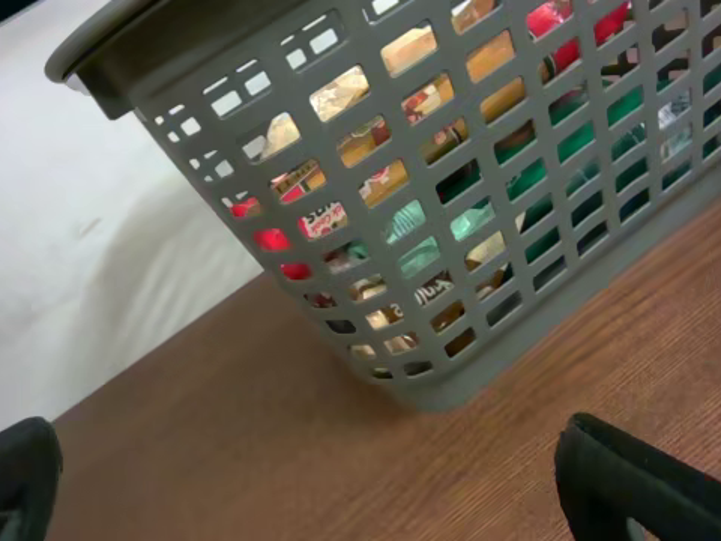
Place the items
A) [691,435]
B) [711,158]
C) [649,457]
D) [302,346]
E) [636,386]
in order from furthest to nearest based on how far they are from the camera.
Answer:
[302,346] → [711,158] → [636,386] → [691,435] → [649,457]

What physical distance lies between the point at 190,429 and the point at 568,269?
345 millimetres

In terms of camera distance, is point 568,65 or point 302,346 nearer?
point 568,65

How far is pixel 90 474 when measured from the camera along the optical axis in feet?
1.485

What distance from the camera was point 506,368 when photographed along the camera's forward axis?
33.1 centimetres

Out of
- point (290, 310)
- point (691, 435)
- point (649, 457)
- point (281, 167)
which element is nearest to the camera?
point (649, 457)

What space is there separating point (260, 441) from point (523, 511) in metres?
0.207

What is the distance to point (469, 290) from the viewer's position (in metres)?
0.277

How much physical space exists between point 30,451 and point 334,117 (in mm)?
167

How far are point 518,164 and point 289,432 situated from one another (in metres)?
0.256

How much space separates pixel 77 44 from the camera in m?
0.171

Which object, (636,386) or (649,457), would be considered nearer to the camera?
(649,457)

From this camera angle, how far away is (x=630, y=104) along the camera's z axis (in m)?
0.283

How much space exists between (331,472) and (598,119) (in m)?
0.268

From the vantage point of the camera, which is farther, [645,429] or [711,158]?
[711,158]

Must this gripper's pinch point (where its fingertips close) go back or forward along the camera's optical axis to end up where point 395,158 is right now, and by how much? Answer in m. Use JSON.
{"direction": "forward", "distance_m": 0.129}

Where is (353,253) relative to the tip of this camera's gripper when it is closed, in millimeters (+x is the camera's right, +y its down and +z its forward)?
(5, -43, 151)

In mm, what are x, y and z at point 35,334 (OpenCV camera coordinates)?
(-388, 76, 548)

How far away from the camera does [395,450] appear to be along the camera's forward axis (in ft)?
1.042

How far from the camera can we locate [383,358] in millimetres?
289

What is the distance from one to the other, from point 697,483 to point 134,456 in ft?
1.573

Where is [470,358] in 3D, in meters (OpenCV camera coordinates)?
(0.068, 0.054, 0.309)

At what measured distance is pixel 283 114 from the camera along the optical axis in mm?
207

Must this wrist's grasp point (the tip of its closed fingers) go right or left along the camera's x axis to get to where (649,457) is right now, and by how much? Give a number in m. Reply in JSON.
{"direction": "right", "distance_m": 0.050}

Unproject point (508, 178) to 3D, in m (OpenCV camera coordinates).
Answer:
(0.075, -0.047, 0.256)

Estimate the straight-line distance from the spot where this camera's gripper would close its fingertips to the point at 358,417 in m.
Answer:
0.271

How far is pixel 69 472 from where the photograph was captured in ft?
0.263
